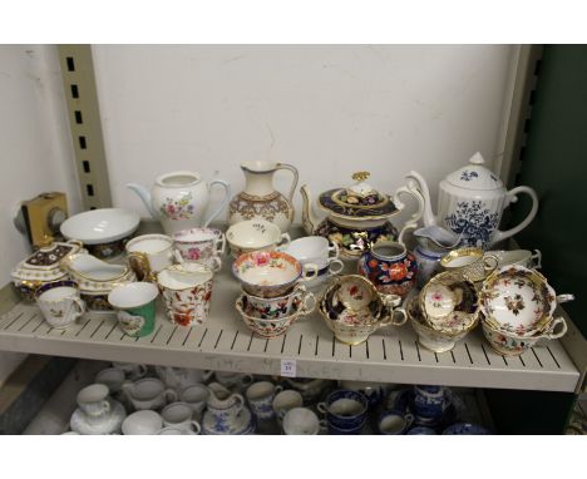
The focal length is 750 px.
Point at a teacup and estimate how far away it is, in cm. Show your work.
Location: (271, 272)
Edges: (232, 271), (316, 273)
Size in the image = sqrt((316 - 232)^2 + (273 - 271)^2) = 84 px
Actual size: about 11.3 cm
Depth = focal length * actual size / size in the image = 750 * 11.3 / 84 = 100.9 cm
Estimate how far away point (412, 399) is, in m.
1.22
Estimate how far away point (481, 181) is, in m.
1.05
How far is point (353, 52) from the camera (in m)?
1.11
